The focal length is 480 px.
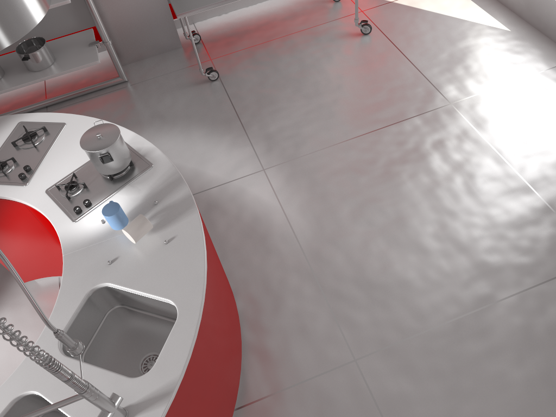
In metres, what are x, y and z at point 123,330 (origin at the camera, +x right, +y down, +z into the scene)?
(-0.65, 0.51, 2.02)

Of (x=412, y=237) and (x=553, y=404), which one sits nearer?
(x=553, y=404)

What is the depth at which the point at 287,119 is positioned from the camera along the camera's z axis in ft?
12.3

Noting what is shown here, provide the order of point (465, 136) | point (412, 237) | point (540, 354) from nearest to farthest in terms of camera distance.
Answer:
point (540, 354) → point (412, 237) → point (465, 136)

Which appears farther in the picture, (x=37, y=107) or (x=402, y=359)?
(x=37, y=107)

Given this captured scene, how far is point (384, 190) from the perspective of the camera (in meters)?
3.19

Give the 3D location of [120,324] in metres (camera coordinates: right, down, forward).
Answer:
(-0.67, 0.49, 2.04)

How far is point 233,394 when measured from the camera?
91.0 inches

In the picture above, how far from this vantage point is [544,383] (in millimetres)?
2335

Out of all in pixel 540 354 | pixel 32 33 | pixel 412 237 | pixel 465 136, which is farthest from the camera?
pixel 32 33

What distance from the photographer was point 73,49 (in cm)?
398

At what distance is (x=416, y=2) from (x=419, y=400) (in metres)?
3.64

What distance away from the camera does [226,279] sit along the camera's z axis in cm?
257

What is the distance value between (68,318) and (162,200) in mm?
634

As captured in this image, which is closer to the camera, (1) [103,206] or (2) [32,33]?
(1) [103,206]

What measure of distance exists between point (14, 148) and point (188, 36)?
237 centimetres

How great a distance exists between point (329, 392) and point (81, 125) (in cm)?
192

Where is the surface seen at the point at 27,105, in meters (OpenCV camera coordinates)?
(-2.17, -0.89, 4.18)

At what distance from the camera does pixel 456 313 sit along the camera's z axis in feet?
8.56

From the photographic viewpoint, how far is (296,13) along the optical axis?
4.66m

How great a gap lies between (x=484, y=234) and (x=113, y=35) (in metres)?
3.44

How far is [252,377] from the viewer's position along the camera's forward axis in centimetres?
253

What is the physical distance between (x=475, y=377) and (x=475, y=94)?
7.14 feet
